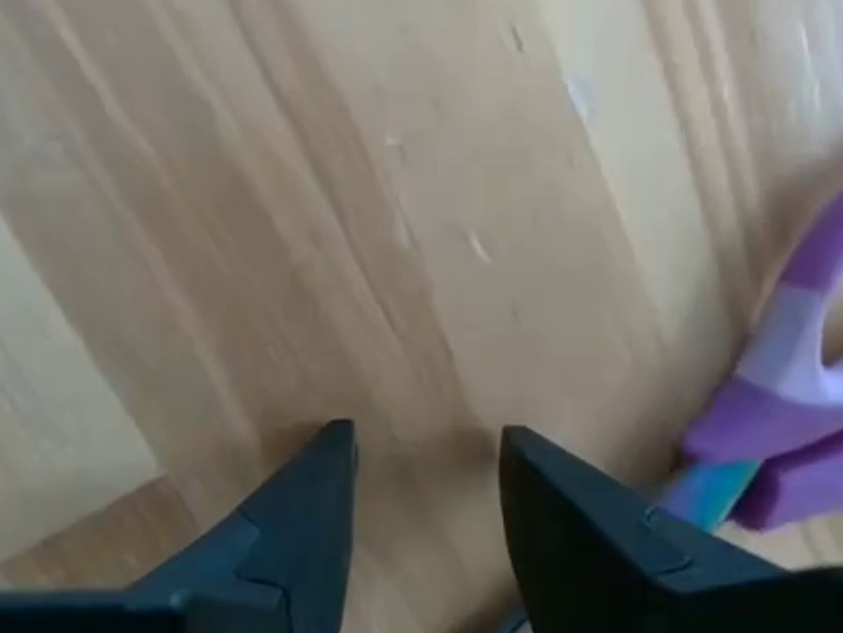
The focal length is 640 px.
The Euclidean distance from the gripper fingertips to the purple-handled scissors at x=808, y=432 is 7 cm.
